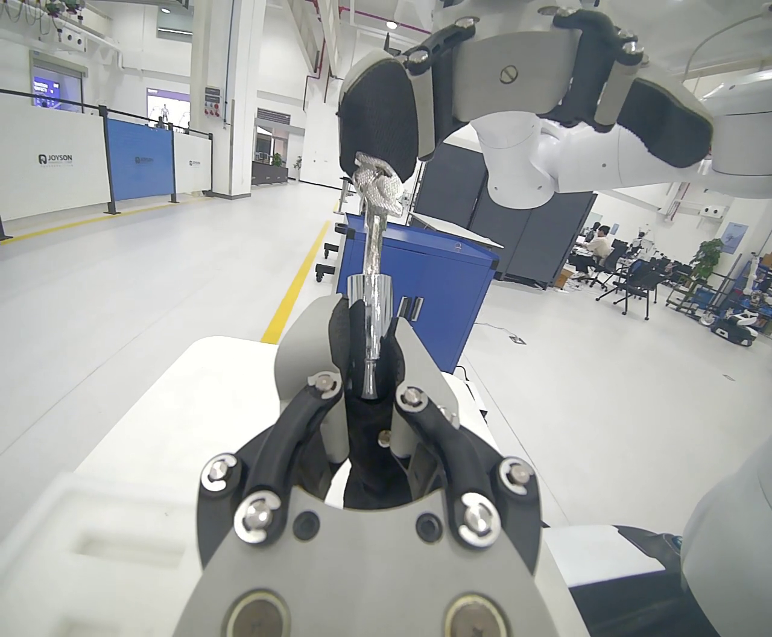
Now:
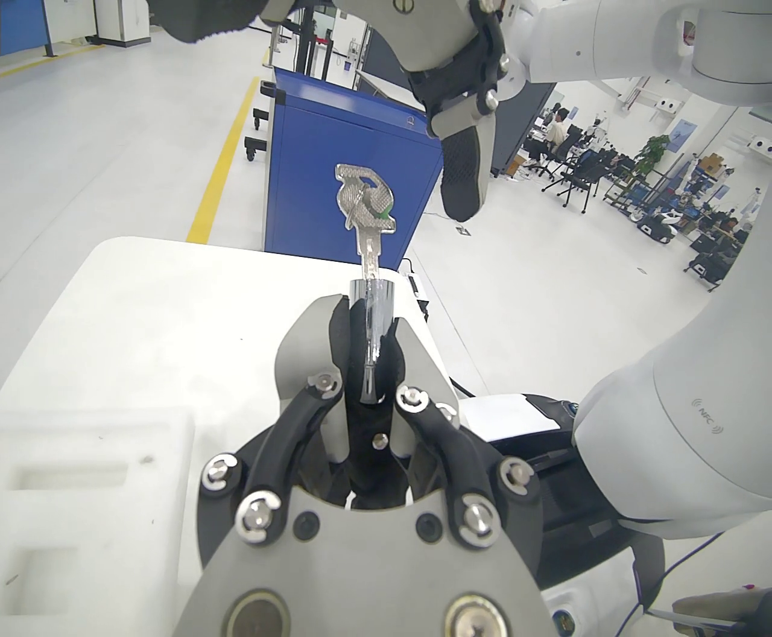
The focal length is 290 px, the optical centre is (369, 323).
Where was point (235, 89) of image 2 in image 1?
[311, 229]
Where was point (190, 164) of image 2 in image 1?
[270, 284]
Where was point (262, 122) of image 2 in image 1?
[331, 252]
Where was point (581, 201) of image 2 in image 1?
[641, 308]
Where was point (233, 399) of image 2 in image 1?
hidden
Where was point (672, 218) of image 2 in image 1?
[748, 318]
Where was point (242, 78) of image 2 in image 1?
[317, 221]
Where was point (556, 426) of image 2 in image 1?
[660, 566]
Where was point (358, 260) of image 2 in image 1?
hidden
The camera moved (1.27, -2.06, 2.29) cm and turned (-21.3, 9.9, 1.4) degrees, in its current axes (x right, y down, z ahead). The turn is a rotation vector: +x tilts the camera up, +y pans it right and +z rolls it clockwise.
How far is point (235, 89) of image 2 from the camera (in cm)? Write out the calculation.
In image 1: (311, 229)
Lens distortion: too large to triangulate
Estimated depth ~ 360.9 cm
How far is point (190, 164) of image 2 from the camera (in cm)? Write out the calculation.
In image 1: (270, 284)
Lens distortion: too large to triangulate
Estimated depth ~ 200.0 cm
